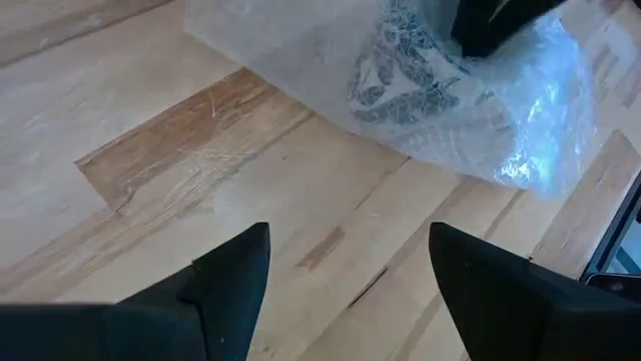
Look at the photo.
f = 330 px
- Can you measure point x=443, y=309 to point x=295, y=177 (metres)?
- around 0.15 m
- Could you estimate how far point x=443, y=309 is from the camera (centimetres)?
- around 24 cm
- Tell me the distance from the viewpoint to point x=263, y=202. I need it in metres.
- around 0.22 m
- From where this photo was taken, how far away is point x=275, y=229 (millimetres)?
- around 217 mm
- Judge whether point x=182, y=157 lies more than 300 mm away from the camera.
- no
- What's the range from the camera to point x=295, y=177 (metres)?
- around 0.23 m
